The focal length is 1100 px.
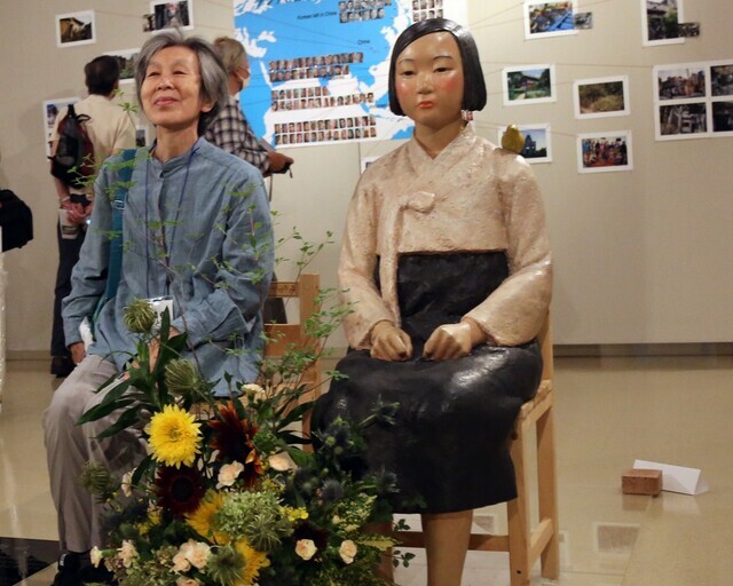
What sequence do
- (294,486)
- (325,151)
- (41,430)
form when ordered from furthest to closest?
(325,151) → (41,430) → (294,486)

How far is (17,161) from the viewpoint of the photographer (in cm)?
707

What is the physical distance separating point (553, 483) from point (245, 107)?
393 centimetres

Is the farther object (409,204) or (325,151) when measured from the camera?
(325,151)

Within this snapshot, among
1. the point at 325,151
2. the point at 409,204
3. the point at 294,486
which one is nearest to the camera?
the point at 294,486

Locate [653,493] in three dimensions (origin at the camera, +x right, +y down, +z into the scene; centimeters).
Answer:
(93, 65, 355)

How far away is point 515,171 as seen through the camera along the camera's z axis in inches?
105

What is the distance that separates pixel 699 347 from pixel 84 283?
12.2ft

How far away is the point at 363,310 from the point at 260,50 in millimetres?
3949

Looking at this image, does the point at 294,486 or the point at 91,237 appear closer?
the point at 294,486

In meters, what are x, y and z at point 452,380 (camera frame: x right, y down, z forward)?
(0.19, 0.19, 2.38)

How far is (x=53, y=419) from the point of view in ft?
9.29

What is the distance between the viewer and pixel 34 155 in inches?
276

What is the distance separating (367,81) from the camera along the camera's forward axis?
19.9 ft

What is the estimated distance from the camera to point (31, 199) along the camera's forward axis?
702 centimetres

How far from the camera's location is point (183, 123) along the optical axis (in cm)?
300

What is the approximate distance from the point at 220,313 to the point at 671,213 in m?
3.52

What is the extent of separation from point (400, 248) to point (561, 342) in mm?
3408

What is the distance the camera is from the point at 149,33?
662 cm

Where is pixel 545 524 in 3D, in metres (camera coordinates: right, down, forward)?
(0.47, 0.61, 2.88)

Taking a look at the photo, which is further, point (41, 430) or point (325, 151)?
point (325, 151)

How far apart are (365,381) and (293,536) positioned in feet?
1.38

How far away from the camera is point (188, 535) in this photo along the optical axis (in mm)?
2160
